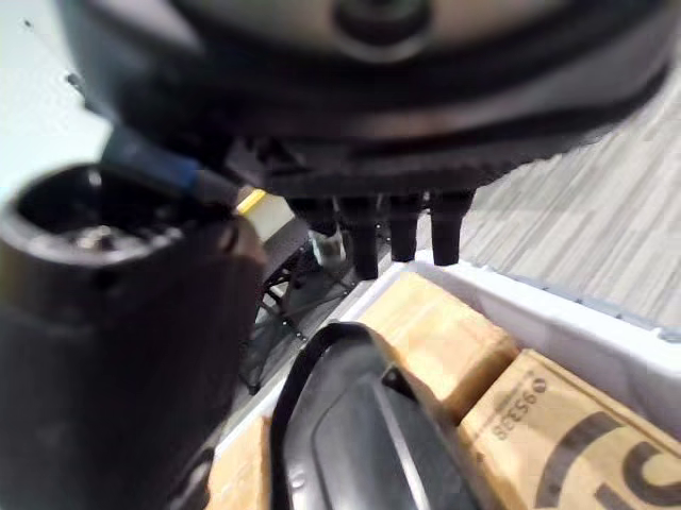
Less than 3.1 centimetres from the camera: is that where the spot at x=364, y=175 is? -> No
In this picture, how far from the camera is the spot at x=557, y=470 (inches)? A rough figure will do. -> About 6 inches
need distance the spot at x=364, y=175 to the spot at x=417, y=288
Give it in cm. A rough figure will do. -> About 26 centimetres
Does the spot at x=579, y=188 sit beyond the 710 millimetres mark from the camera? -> Yes
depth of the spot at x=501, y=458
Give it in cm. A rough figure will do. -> About 17 centimetres
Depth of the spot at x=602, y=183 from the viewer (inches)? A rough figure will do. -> About 40 inches
